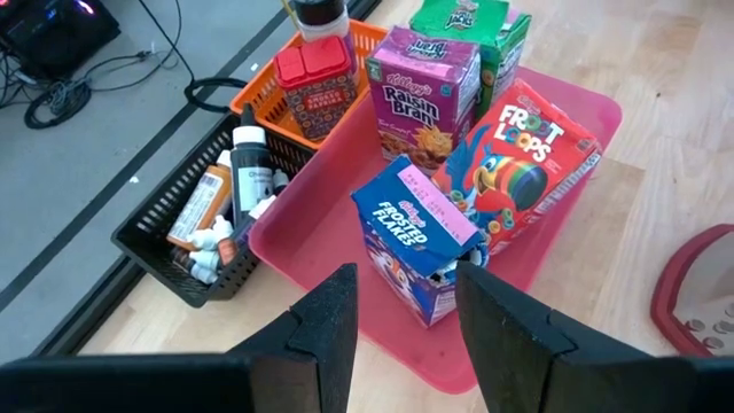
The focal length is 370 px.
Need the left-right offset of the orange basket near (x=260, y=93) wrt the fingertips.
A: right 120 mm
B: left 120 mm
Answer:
B
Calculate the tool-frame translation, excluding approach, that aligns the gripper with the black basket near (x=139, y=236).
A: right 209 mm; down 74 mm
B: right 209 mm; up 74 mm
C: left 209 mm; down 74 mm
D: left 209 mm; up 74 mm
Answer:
C
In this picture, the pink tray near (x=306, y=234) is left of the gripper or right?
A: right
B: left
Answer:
B
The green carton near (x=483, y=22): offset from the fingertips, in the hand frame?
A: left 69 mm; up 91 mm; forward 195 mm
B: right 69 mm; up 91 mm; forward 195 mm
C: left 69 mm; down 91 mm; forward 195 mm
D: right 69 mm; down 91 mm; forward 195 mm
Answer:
B
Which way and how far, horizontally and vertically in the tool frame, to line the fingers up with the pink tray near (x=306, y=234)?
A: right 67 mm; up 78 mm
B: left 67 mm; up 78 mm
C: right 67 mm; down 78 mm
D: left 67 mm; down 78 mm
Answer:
D
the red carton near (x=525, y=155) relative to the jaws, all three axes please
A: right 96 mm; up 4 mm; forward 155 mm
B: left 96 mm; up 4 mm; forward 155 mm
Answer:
A
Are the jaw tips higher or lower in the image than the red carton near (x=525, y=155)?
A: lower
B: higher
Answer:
A
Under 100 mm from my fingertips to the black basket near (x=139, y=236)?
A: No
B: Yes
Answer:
A
